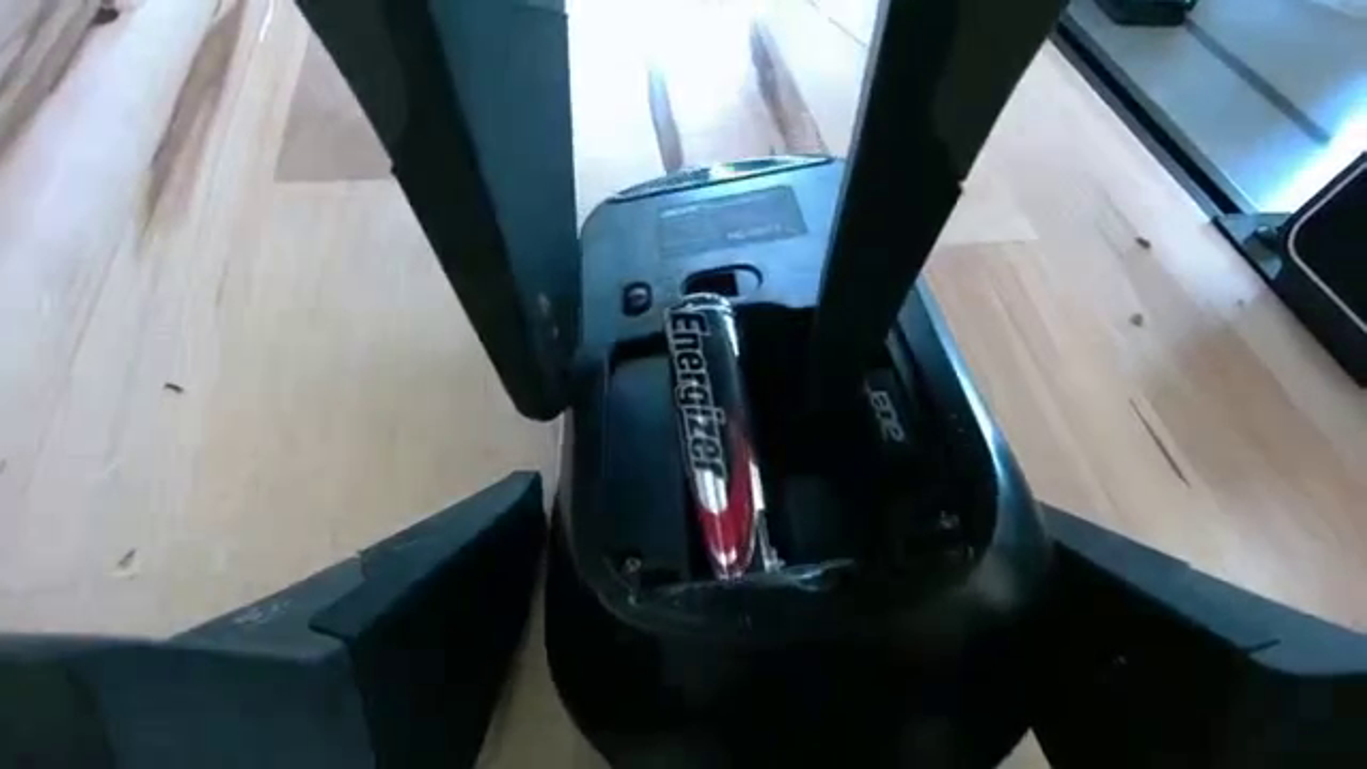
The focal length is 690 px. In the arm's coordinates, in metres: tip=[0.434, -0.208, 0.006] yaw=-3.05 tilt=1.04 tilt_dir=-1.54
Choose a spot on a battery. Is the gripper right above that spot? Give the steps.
Battery: pixel (712, 436)
Spot straight below the gripper: (753, 511)
Offset right in the image ≈ -0.010 m
Offset up in the image ≈ -0.006 m (as if seen from straight overhead; perspective puts the point's pixel above the landing spot)
Image right, in the arm's axes = (cos(yaw), sin(yaw)) = (cos(-3.05), sin(-3.05)) = (-0.996, -0.091)
Image up, in the arm's axes = (-sin(yaw), cos(yaw)) = (0.091, -0.996)
Move = offset right · image right + offset up · image up = -0.010 · (-0.996, -0.091) + (-0.006) · (0.091, -0.996) = (0.009, 0.007) m
Goal = tip + move = (0.434, -0.208) + (0.009, 0.007) = (0.443, -0.201) m
Length of the move = √(0.009² + 0.007²) = 0.011 m
Lined up (within 0.02 m)? 0.011 < 0.02, so yes
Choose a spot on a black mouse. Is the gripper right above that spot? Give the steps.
Black mouse: pixel (772, 532)
Spot straight below the gripper: (753, 511)
Offset right in the image ≈ -0.003 m
Offset up in the image ≈ -0.017 m
Image right, in the arm's axes = (cos(yaw), sin(yaw)) = (cos(-3.05), sin(-3.05)) = (-0.996, -0.091)
Image up, in the arm's axes = (-sin(yaw), cos(yaw)) = (0.091, -0.996)
Move = offset right · image right + offset up · image up = -0.003 · (-0.996, -0.091) + (-0.017) · (0.091, -0.996) = (0.001, 0.017) m
Goal = tip + move = (0.434, -0.208) + (0.001, 0.017) = (0.435, -0.191) m
Length of the move = √(0.001² + 0.017²) = 0.017 m
Lined up (within 0.02 m)? 0.017 < 0.02, so yes
